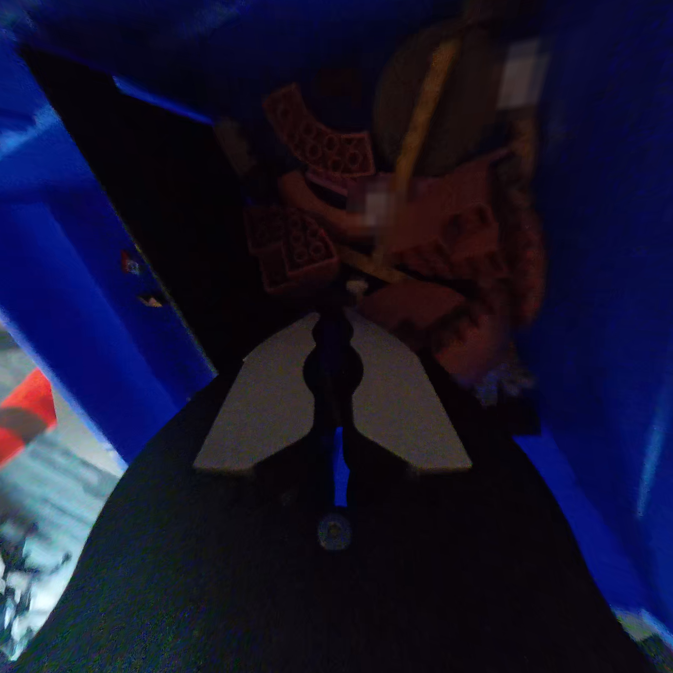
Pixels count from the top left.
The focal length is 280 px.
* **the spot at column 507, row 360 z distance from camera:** 0.150 meters
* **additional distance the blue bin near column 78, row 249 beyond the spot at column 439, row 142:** 0.067 meters
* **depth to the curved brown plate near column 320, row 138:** 0.121 meters
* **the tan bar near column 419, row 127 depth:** 0.110 meters
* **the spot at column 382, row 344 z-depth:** 0.102 meters
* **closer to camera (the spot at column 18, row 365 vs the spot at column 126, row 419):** the spot at column 126, row 419
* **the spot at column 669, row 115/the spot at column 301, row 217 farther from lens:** the spot at column 301, row 217
